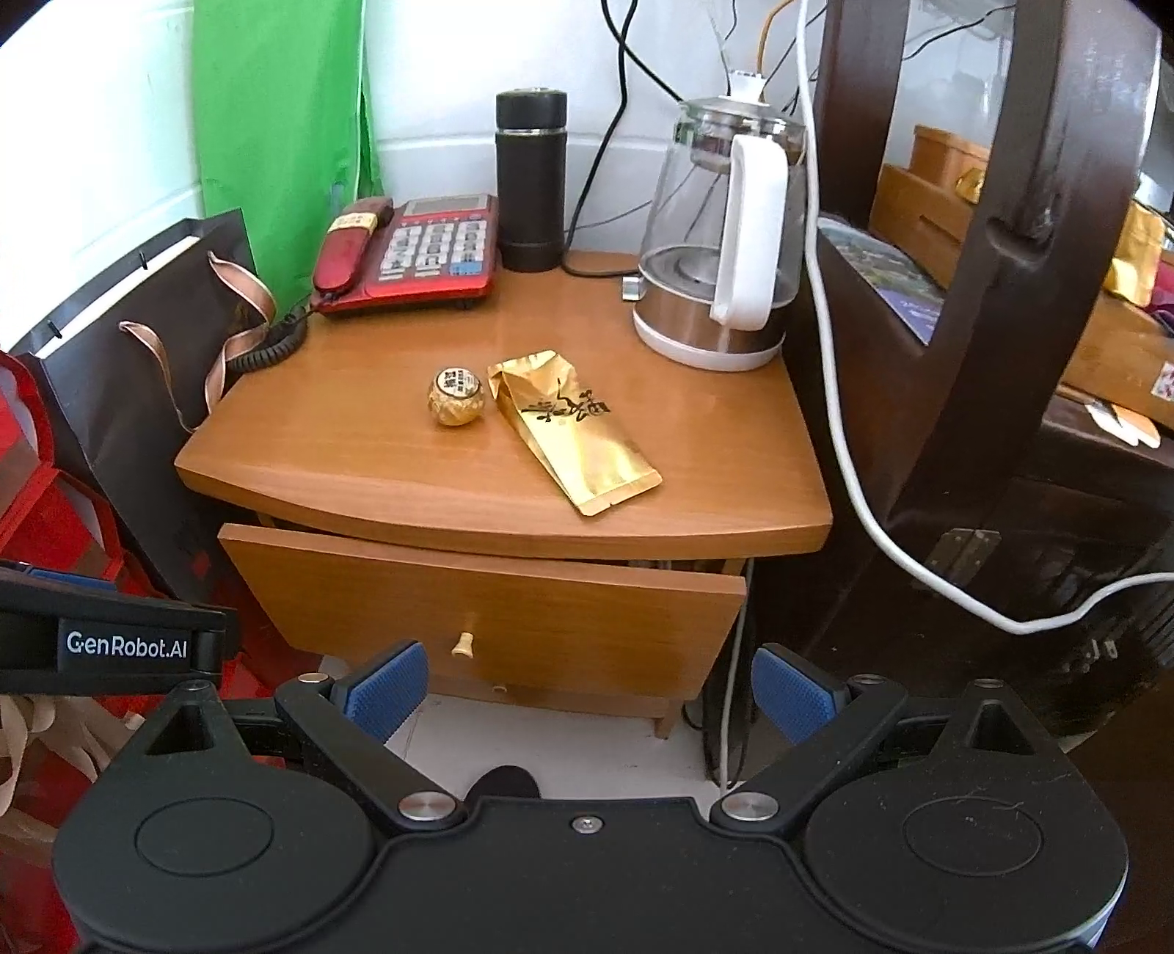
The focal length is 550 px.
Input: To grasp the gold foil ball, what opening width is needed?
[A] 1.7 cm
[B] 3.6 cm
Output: B
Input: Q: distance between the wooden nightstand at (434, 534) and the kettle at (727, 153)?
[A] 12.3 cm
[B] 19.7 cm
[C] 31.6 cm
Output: C
